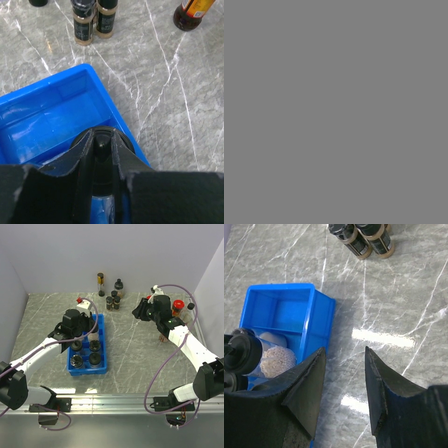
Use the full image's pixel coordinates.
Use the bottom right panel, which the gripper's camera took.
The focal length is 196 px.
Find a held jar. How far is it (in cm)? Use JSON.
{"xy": [268, 358], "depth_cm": 31.6}
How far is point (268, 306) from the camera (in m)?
0.491
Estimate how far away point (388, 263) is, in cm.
38.9
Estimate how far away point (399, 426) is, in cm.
5.6
